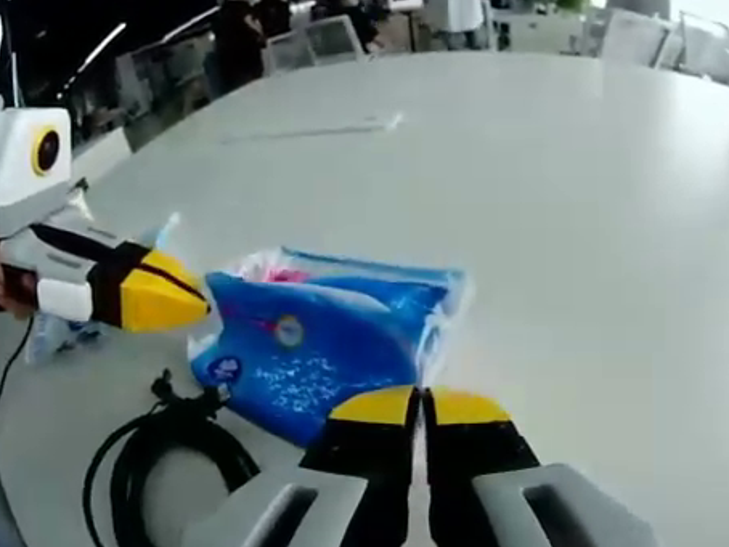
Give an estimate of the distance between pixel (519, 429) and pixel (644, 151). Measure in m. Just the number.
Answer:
0.309
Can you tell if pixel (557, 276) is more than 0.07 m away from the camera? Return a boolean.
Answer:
true
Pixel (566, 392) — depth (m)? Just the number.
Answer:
0.123
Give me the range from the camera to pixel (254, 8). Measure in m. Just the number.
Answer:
2.435
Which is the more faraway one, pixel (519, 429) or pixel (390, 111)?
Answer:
pixel (390, 111)
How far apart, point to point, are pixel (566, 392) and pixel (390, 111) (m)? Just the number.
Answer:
0.410
